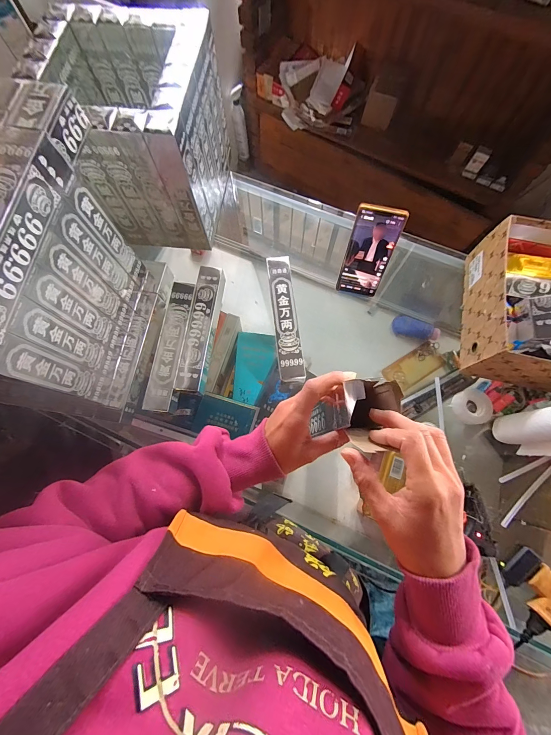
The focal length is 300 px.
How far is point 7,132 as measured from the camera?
269 millimetres

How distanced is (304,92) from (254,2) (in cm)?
29.0

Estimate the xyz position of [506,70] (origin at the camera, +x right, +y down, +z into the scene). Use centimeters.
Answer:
(78.9, -101.3, 100.8)

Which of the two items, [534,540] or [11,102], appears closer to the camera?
[11,102]

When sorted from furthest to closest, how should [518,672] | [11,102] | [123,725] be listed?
[518,672] > [11,102] > [123,725]

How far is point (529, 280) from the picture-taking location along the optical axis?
0.48 metres

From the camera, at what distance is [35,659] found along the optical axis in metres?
0.15

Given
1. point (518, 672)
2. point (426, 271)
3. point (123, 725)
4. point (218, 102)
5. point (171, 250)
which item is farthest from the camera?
point (518, 672)

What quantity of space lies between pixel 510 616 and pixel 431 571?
33.4cm

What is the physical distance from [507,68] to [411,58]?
32.6 centimetres

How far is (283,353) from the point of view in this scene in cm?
48.9

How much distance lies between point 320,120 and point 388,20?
1.158 feet

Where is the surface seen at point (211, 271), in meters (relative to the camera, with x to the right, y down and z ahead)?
(-0.114, -0.170, 0.526)

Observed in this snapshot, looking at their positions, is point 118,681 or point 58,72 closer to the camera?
point 118,681

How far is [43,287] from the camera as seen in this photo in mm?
326

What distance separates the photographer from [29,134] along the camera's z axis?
0.881 ft

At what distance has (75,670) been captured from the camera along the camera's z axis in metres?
0.15

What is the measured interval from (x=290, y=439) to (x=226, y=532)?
10.2cm

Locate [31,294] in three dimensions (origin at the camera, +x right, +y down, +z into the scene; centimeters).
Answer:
(-25.8, -7.7, 31.2)

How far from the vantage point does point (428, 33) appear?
3.367 feet

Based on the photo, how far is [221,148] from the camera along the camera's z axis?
0.56 m

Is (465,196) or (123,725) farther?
(465,196)

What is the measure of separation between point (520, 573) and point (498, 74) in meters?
1.50
